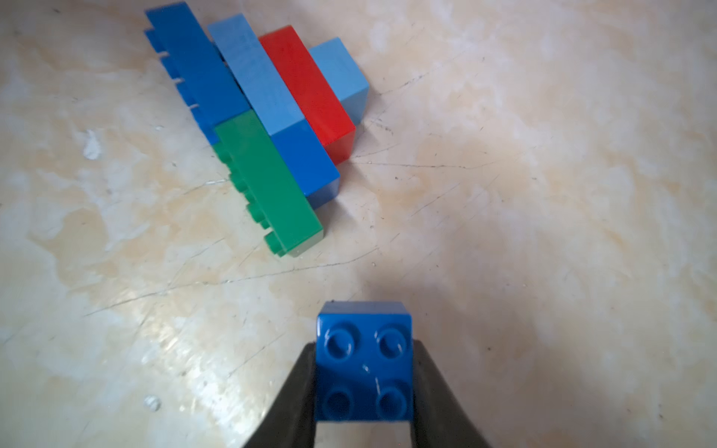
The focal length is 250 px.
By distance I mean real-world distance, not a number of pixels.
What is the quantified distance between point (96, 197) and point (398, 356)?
0.166 meters

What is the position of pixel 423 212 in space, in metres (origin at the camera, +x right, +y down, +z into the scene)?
(0.039, -0.004, 0.157)

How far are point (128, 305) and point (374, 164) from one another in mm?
147

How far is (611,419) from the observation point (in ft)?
0.486

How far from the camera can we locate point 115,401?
114 millimetres

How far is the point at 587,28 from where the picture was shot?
0.217 meters

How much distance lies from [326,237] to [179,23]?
124 mm

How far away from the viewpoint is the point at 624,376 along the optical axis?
155 mm

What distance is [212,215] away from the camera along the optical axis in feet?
0.451

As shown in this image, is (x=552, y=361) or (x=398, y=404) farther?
(x=552, y=361)

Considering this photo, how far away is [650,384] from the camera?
15.6 centimetres

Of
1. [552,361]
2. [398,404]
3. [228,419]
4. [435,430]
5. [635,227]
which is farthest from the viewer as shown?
[635,227]

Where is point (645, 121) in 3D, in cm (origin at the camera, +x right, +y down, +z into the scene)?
(23.2, -7.5, 20.4)

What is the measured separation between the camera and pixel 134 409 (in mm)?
115

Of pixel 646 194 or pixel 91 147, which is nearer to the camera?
pixel 91 147

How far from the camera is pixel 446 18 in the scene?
19.4cm

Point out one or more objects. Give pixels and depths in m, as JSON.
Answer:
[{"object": "small blue brick", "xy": [365, 372], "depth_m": 0.084}]

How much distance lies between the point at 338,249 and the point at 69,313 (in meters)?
0.130
